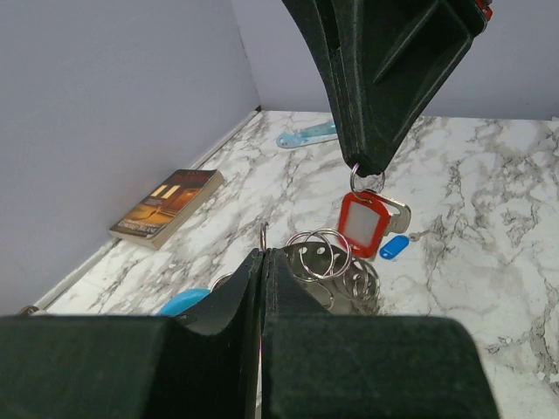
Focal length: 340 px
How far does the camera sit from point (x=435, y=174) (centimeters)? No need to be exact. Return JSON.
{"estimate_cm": 57}
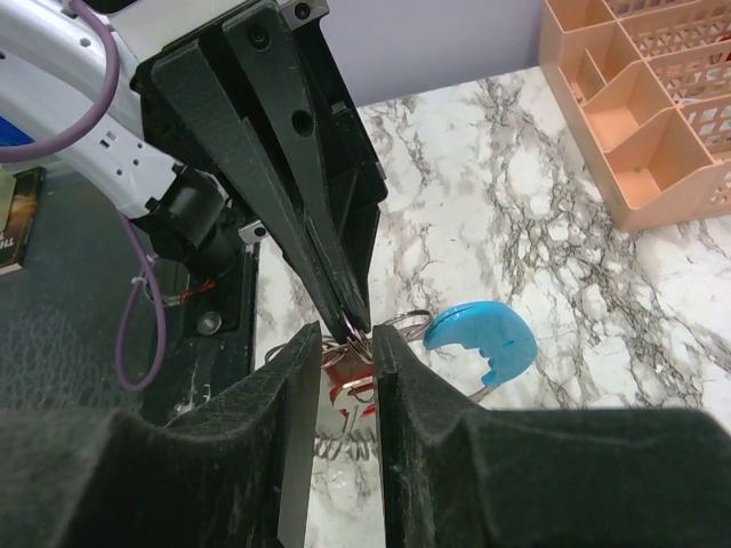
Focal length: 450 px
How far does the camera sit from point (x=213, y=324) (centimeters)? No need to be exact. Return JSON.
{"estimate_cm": 53}
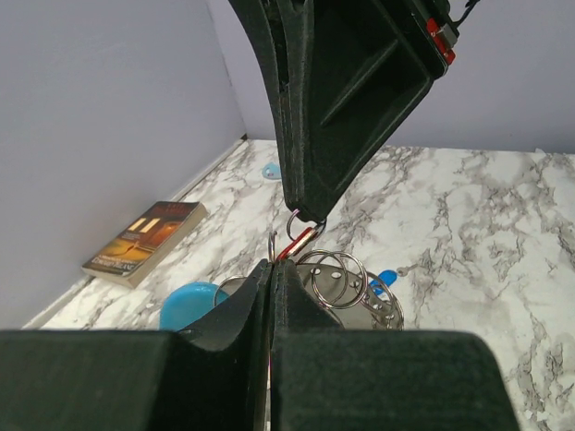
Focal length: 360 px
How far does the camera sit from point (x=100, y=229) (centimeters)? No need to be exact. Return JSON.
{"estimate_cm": 65}
